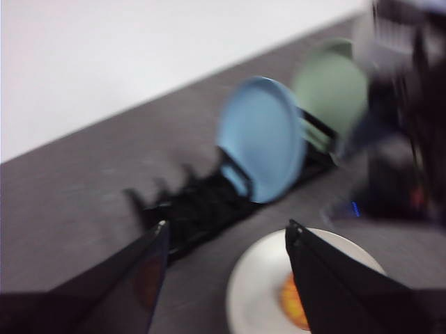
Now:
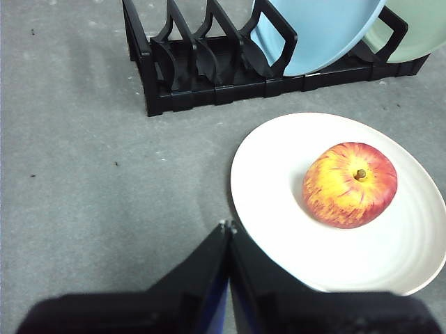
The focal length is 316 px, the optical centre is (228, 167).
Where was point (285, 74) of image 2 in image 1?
[253, 201]
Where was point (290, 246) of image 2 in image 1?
out of view
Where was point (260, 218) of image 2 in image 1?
out of view
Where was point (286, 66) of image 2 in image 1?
[251, 196]
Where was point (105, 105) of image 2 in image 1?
hidden
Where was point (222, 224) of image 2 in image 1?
on the gripper
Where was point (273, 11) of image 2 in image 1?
[230, 160]
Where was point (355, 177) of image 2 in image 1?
hidden
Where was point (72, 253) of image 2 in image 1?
out of view
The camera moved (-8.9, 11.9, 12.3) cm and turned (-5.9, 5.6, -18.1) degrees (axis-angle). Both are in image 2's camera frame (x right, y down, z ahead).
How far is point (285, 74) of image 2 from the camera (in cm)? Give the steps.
In image 1: (253, 201)
Lens distortion: small
With the camera's turn undone = (253, 201) rotated by (5.9, -5.6, 18.1) degrees = (216, 170)
Disparity in y = 170 - 74 = 96 px
Pixels from centre = 170 - 167 = 3 px
Depth = (focal length × move down - pixels from centre × move ahead) / disparity = (316 × 11.9 - 3 × 12.3) / 96 = (3760.4 - 36.9) / 96 = 3723.5 / 96 = 38.8 cm
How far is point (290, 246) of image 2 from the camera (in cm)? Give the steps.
In image 1: out of view, so can't triangulate
Depth by eye ≈ 27.3 cm
